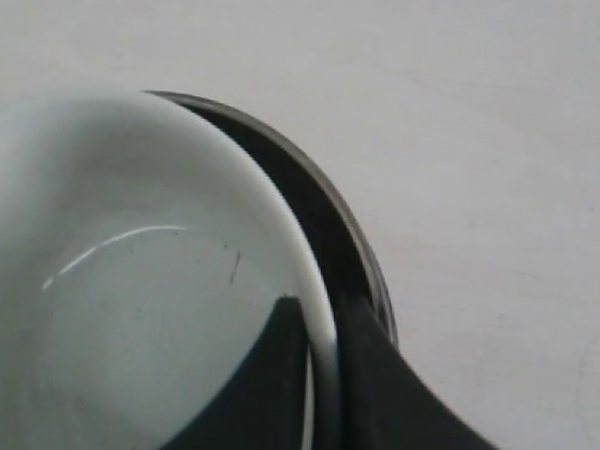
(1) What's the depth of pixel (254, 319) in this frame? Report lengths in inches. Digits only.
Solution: 6.3
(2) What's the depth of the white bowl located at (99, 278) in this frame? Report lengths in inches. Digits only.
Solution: 6.6
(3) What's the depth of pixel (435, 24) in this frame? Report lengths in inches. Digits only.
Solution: 9.2
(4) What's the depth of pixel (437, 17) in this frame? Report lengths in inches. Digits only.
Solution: 9.3
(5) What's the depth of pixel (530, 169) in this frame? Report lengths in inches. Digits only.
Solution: 8.3
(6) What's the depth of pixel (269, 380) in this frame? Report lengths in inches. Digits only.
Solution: 3.4
